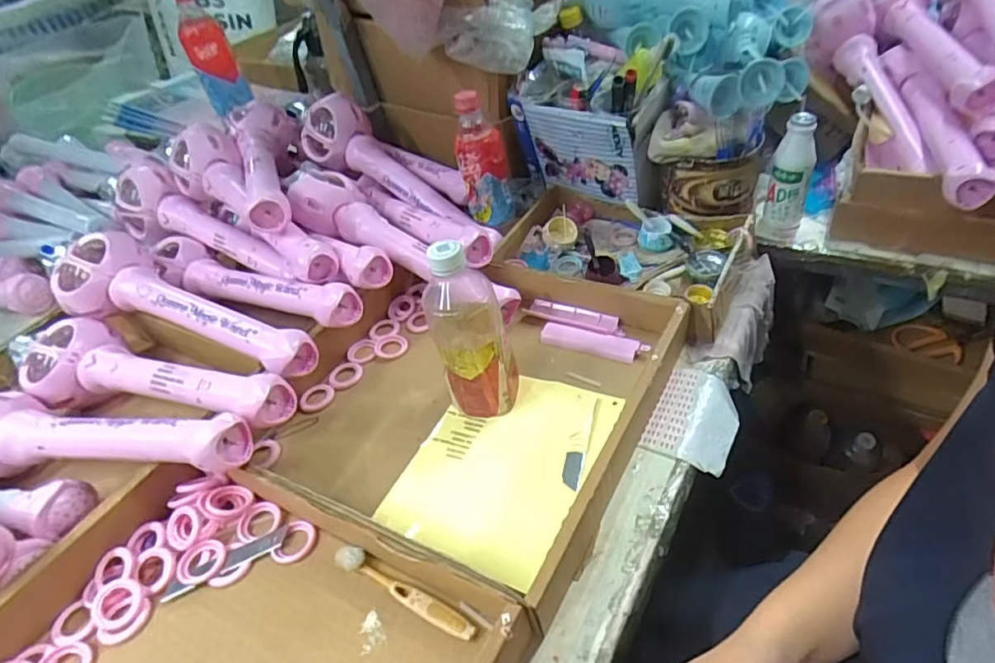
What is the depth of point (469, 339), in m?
0.496
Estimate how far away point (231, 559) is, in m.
0.478
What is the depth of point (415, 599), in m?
0.438
